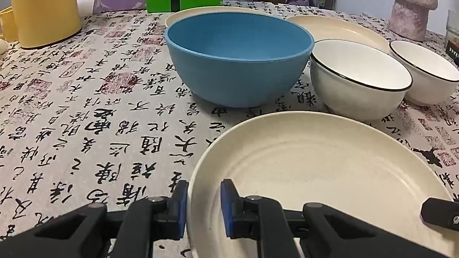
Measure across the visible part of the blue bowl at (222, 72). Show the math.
Physical size ≈ 11.8 cm
Edge pixels: (172, 59), (308, 59)
Size in pixels = 308 − 172 = 136 px
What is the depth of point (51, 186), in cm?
19.2
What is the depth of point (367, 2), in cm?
133.6
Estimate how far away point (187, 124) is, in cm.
25.7
